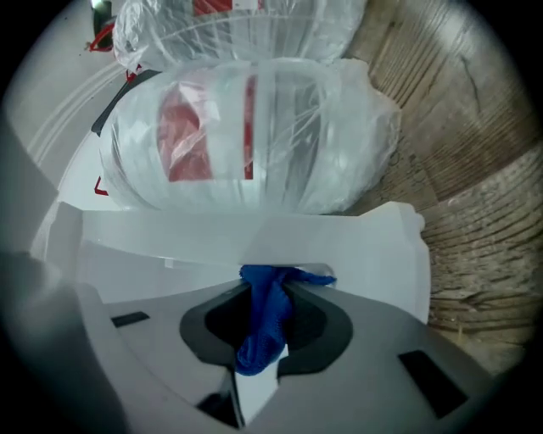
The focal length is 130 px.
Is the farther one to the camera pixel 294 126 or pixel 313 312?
pixel 294 126

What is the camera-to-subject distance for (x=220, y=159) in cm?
10.8

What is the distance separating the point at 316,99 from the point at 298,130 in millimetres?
34

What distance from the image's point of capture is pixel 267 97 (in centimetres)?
8.5

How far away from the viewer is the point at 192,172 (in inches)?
4.40

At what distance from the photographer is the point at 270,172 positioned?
4.83 inches

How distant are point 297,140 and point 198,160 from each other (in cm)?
9.2

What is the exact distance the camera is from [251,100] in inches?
3.31

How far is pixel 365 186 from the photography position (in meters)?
0.138

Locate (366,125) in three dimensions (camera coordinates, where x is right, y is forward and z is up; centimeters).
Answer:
(9.4, 9.4, 8.9)

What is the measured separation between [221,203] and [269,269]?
10.0 cm

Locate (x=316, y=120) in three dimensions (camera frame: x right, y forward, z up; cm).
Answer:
(4.0, 9.6, 8.5)

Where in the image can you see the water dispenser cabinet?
(255, 233)

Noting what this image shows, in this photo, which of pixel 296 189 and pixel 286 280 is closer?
pixel 286 280

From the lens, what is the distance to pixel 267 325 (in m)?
0.077

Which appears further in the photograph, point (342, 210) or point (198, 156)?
point (342, 210)

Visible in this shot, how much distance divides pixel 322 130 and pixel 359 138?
4.1cm

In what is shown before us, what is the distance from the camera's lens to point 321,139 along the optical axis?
0.104 m
